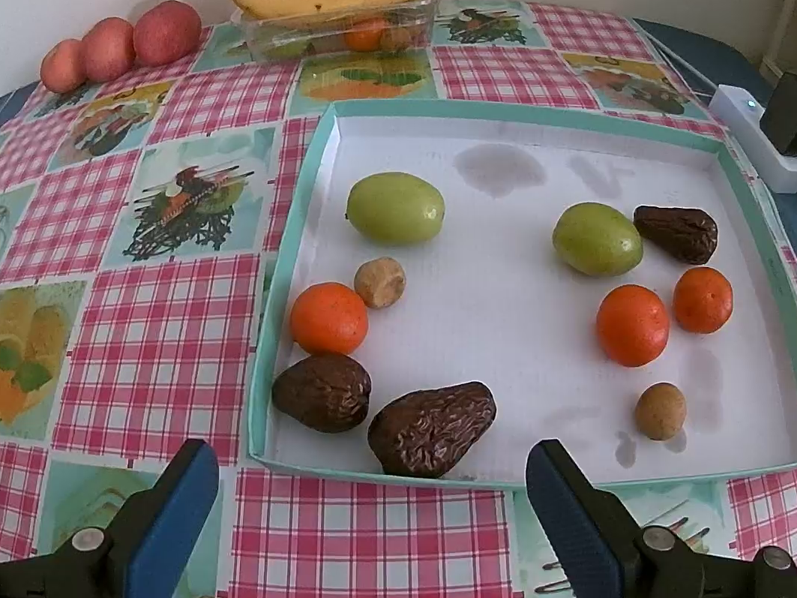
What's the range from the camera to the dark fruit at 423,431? 17.4 centimetres
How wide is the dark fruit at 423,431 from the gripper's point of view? 3.5 centimetres
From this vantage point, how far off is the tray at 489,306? 23.1 centimetres
